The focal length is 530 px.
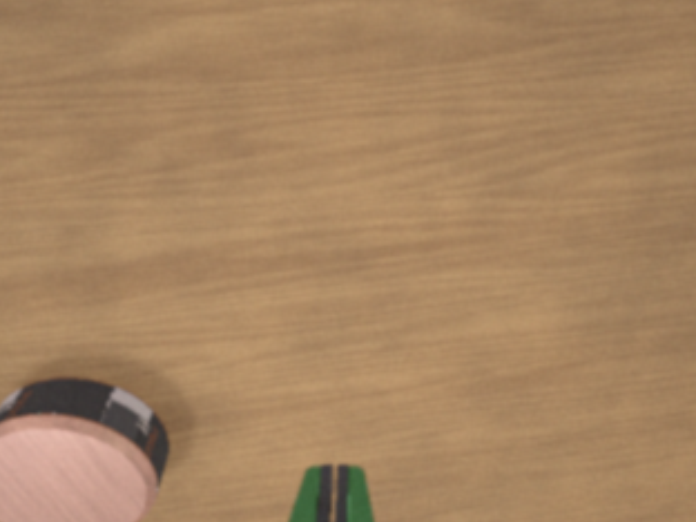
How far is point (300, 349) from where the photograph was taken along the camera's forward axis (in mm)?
263

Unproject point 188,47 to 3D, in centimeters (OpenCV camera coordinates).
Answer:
(-5.8, -7.7, 20.2)

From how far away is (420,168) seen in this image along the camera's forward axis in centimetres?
22.7

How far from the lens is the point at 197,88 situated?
0.21 meters

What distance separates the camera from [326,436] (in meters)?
0.29

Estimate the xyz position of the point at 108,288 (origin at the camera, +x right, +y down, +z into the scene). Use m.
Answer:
(-0.108, 0.013, 0.242)

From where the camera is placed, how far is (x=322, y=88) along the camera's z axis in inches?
8.30

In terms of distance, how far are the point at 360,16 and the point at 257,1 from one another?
0.121 feet

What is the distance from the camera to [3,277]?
0.776 feet

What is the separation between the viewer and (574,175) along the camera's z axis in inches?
9.16

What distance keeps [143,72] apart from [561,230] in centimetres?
18.7

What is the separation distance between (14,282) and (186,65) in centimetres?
12.3

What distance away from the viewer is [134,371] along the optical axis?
263mm

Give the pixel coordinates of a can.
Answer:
(70, 460)
